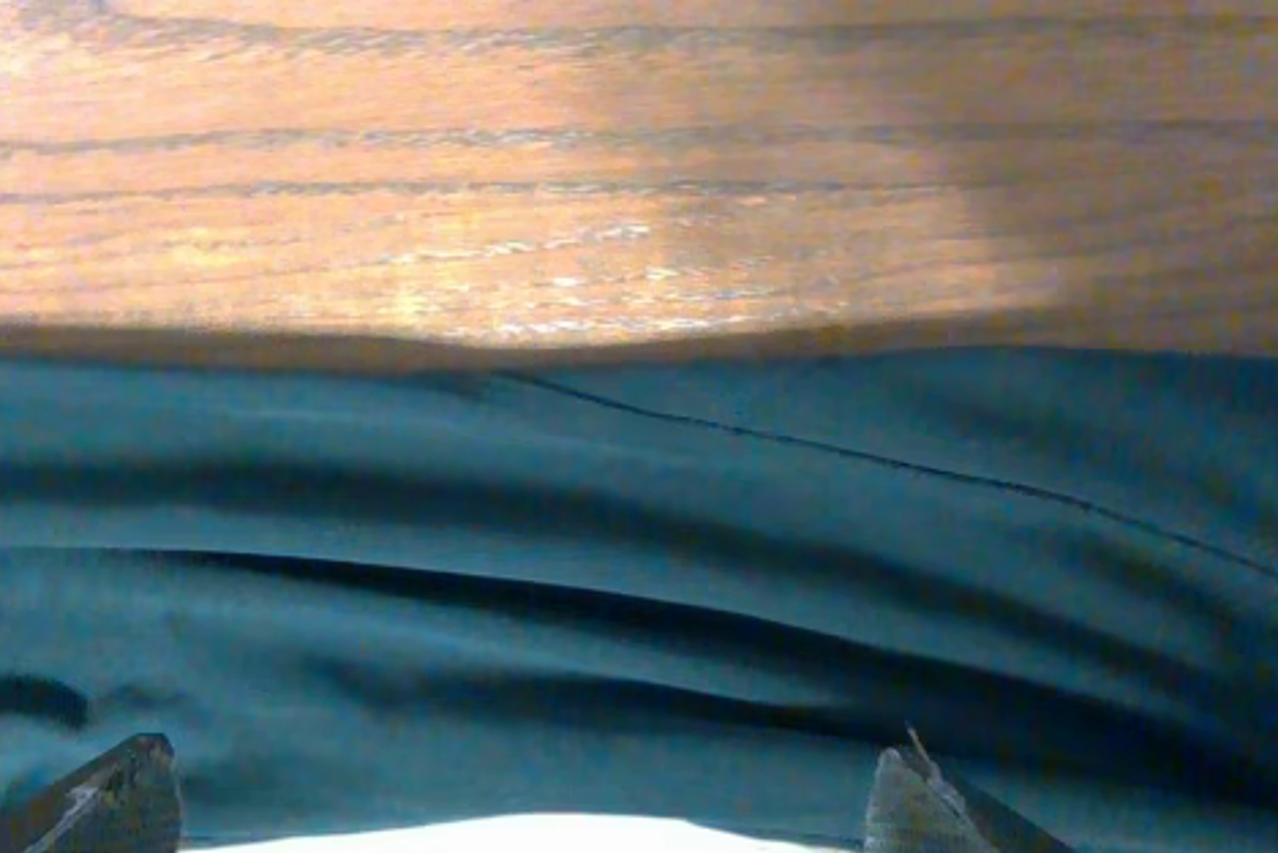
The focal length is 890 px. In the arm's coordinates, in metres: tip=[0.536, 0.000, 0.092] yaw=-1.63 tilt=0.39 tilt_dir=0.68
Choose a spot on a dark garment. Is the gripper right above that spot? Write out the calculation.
Dark garment: pixel (562, 590)
Spot straight below the gripper: (652, 584)
Offset right in the picture ≈ -0.020 m
Offset up in the picture ≈ -0.002 m
Picture right, in the arm's axes = (cos(yaw), sin(yaw)) = (cos(-1.63), sin(-1.63)) = (-0.059, -0.998)
Picture up, in the arm's axes = (-sin(yaw), cos(yaw)) = (0.998, -0.059)
Move = offset right × picture right + offset up × picture up = -0.020 × (-0.059, -0.998) + (-0.002) × (0.998, -0.059) = (-0.001, 0.020) m
New position = tip + move = (0.536, 0.000) + (-0.001, 0.020) = (0.535, 0.020) m
Length of the move = √((-0.001)² + 0.020²) = 0.02002 m
Lined up (within 0.02 m)? 0.02002 ≥ 0.02, so no
